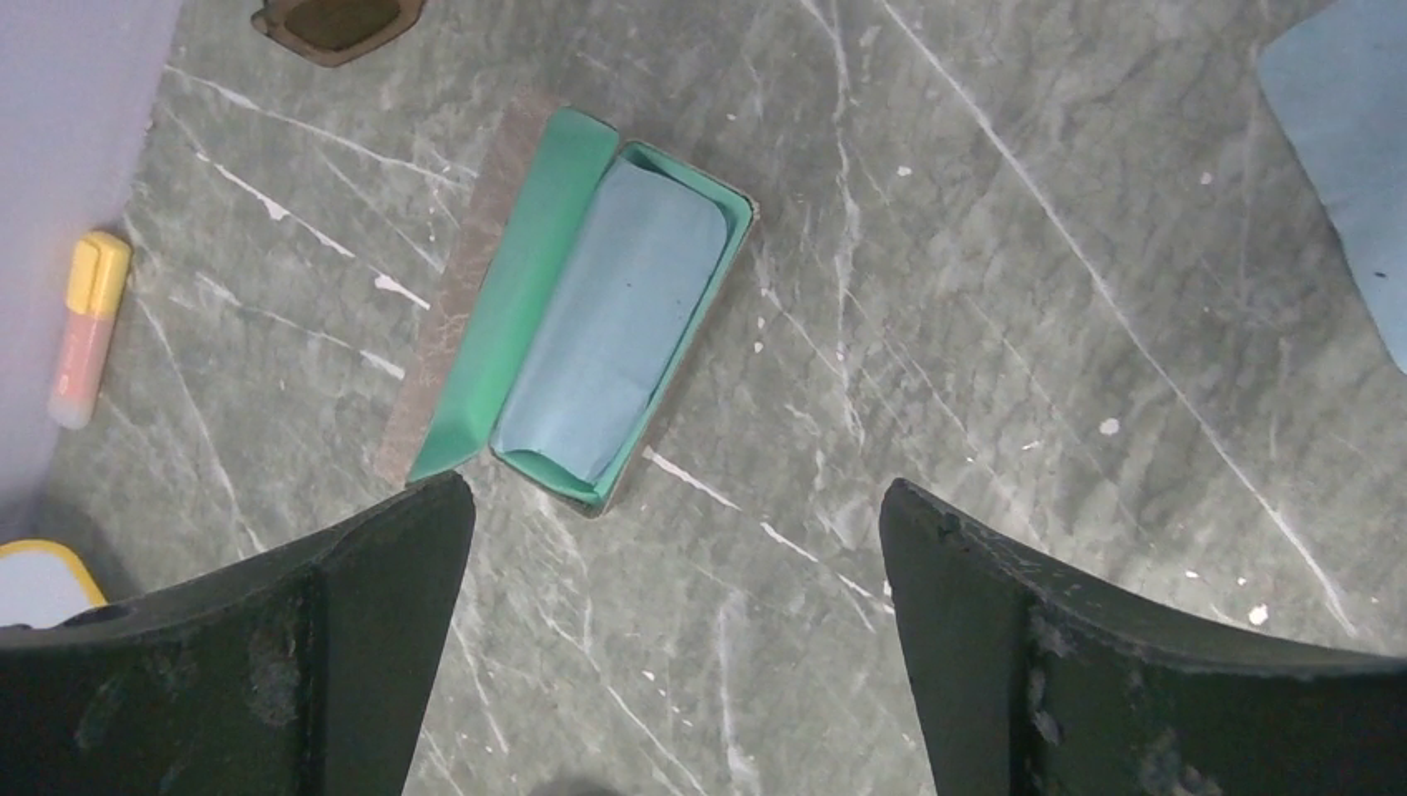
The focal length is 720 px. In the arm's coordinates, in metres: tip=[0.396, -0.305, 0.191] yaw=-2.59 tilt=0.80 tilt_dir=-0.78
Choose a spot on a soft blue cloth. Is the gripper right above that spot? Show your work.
Soft blue cloth: at (652, 239)
Where the gripper would land: (781, 399)
Error right in the picture: about -0.056 m
Error up in the picture: about 0.069 m
Picture right, in the arm's axes = (cos(yaw), sin(yaw)) = (cos(-2.59), sin(-2.59)) = (-0.852, -0.524)
Picture up, in the arm's axes = (-sin(yaw), cos(yaw)) = (0.524, -0.852)
Move = error right * picture right + error up * picture up = -0.056 * (-0.852, -0.524) + 0.069 * (0.524, -0.852) = (0.084, -0.029) m
Goal = tip + move = (0.396, -0.305) + (0.084, -0.029) = (0.480, -0.334) m
Length of the move = sqrt(0.084^2 + (-0.029)^2) = 0.089 m
Lined up (within 0.02 m)? 0.089 >= 0.02, so no
